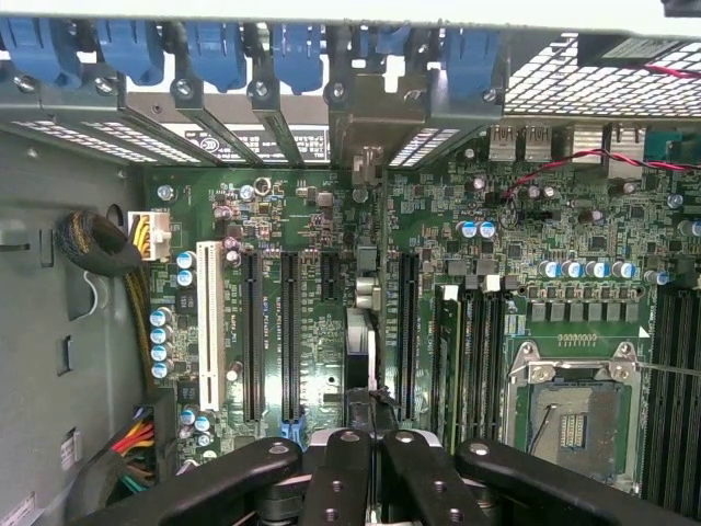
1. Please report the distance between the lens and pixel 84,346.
It's about 18.2 cm away.
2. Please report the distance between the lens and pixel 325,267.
It's about 22.5 cm away.
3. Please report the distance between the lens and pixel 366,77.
It's about 11.3 cm away.
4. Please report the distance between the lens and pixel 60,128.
It's about 13.4 cm away.
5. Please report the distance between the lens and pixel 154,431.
It's about 20.8 cm away.
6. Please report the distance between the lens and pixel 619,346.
It's about 23.7 cm away.
